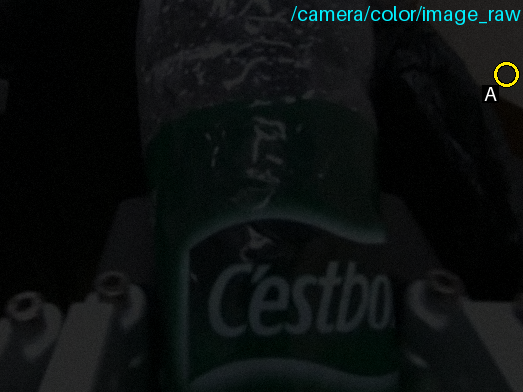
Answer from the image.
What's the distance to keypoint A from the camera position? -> 70.6 centimetres
